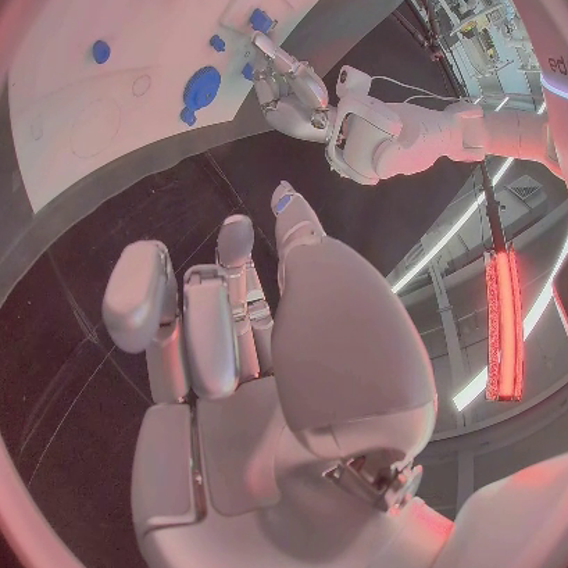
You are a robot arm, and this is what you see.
[request] Along the viewing direction, how far away is the surface at (431, 342)?
[reply] ~2.247m.
[request] How much farther from the camera is the surface at (418, 188) than the surface at (132, 164)?
[reply] ~0.789m.
[request] Check: the surface at (427, 179) nearer than 2m to camera?
[reply] Yes.
[request] Report the depth value at the surface at (417, 284).
[reply] ~2.474m.
